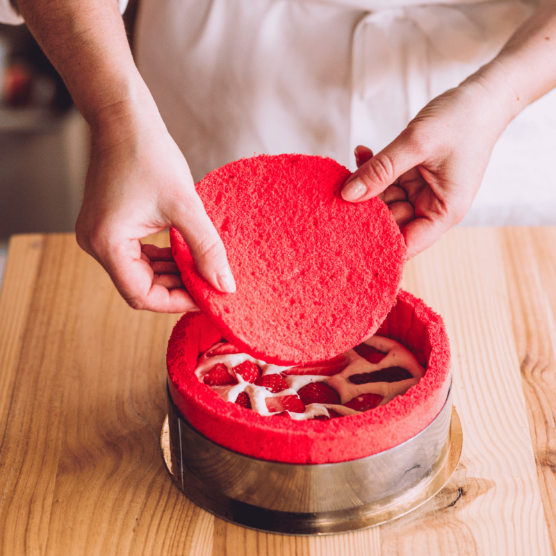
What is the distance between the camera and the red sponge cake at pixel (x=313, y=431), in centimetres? 57.7 centimetres
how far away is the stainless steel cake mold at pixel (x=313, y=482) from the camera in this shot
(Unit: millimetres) 592 millimetres
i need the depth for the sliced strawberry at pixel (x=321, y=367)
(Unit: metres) 0.669 metres
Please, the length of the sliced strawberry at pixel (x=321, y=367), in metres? 0.046 metres
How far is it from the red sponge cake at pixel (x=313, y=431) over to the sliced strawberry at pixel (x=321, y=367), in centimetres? 9.7 centimetres
